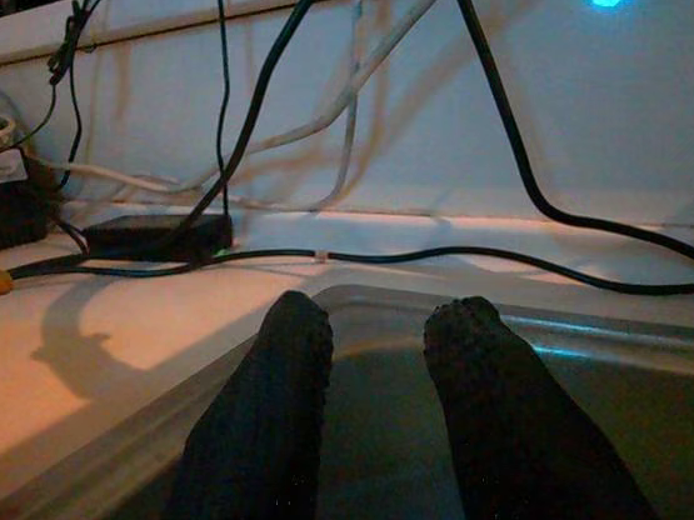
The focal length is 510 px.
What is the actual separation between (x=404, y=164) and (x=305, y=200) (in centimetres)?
10.0

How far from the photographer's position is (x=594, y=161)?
0.314 meters

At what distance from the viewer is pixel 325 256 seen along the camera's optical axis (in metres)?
0.408

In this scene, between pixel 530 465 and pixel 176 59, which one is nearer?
pixel 530 465

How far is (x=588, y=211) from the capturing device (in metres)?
0.325

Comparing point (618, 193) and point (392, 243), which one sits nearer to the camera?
point (618, 193)

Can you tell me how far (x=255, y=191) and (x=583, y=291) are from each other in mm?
287

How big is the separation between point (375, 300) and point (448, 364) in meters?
0.226

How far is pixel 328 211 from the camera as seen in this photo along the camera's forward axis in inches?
16.93

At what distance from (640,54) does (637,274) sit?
0.127 meters

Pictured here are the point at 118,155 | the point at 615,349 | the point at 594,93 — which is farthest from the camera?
the point at 118,155

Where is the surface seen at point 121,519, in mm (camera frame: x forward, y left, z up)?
(185, 84, -96)

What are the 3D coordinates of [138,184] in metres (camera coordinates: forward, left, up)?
(0.528, 0.219, 0.079)

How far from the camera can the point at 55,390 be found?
9.68 inches

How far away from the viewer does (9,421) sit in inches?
8.80

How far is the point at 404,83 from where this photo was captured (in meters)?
0.355

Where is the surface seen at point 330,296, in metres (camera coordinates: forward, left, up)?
(0.328, 0.011, -0.024)

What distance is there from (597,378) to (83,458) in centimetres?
23.8

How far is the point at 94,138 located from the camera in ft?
1.803

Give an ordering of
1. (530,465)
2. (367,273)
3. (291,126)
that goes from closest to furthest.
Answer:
(530,465) → (367,273) → (291,126)

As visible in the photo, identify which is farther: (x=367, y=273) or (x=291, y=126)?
(x=291, y=126)

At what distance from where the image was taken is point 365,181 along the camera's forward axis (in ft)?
1.331

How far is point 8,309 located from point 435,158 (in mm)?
331
